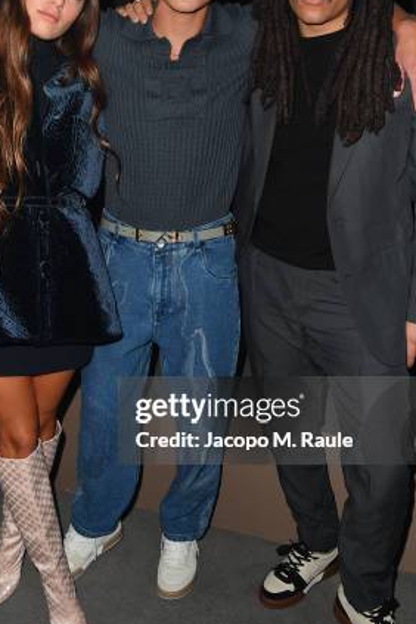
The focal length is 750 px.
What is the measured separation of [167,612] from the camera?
2.02m

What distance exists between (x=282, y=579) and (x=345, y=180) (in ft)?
3.60

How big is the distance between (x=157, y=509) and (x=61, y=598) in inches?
21.8

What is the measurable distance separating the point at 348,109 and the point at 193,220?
44cm

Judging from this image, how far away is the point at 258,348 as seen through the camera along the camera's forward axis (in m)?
1.85

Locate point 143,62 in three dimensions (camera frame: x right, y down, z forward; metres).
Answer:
(-0.14, -0.56, 1.67)

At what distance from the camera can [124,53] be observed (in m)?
1.68

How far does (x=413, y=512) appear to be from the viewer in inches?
81.8

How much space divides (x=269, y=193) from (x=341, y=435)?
0.59m

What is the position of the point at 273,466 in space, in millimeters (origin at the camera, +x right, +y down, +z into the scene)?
(186, 438, 2167)

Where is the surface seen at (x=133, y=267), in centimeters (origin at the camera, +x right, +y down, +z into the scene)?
(-18, -10, 176)

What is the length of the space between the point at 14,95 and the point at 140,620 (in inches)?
53.1

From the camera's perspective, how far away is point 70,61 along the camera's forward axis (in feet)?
5.32

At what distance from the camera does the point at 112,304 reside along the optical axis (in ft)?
5.66

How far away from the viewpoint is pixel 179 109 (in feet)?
5.47

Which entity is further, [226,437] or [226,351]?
[226,437]

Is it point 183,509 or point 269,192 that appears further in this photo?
point 183,509

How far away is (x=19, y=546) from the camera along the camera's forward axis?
2014 millimetres

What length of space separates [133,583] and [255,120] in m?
1.30

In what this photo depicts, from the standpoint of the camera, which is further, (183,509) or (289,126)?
(183,509)

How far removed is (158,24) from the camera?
1679 millimetres
